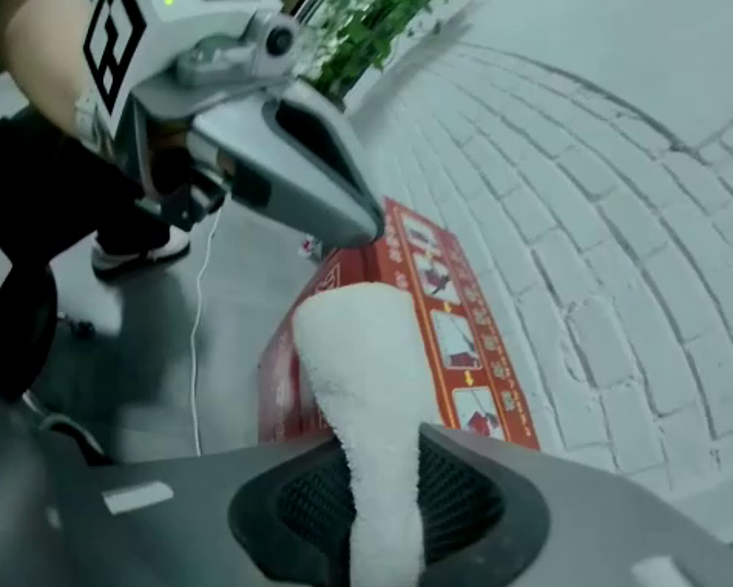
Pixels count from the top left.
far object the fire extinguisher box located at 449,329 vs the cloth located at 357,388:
the fire extinguisher box
